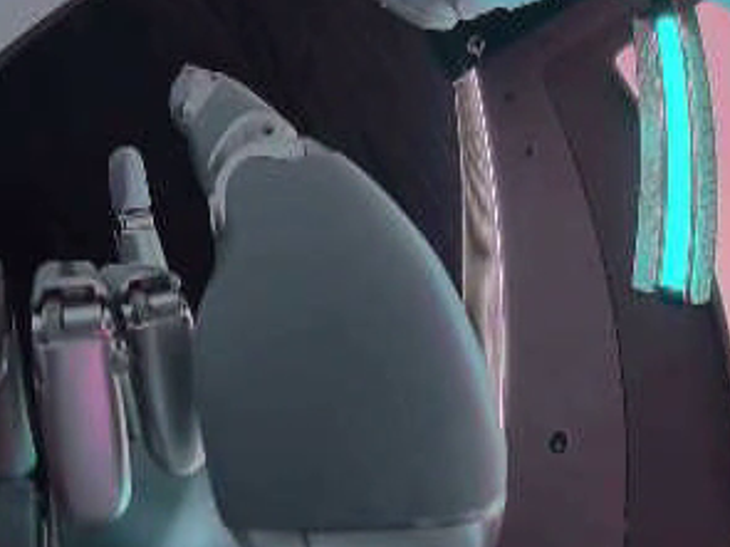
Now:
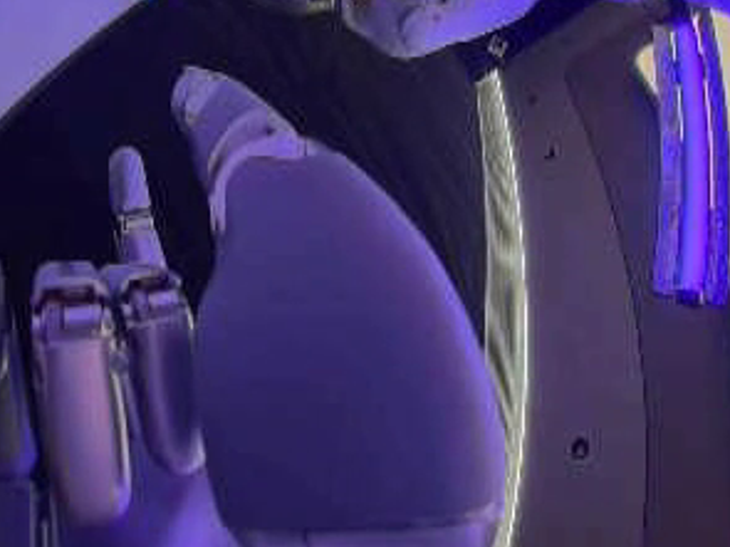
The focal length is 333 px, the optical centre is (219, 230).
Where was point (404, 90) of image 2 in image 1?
[381, 89]
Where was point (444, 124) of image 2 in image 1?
[421, 124]
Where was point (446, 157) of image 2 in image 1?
[423, 156]
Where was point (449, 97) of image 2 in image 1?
[426, 97]
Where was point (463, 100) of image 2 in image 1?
[441, 99]
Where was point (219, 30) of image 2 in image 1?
[189, 25]
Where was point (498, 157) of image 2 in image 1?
[475, 157]
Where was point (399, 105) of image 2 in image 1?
[375, 103]
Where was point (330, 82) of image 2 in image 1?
[304, 80]
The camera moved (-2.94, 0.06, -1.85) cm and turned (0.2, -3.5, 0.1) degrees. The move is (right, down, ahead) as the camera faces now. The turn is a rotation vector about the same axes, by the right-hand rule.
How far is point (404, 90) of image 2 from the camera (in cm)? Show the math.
In image 1: (381, 89)
Lens distortion: too large to triangulate
Depth by eye ~ 136.0 cm
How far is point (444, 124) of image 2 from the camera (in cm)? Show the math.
In image 1: (421, 124)
Lens distortion: too large to triangulate
Depth by eye ~ 153.1 cm
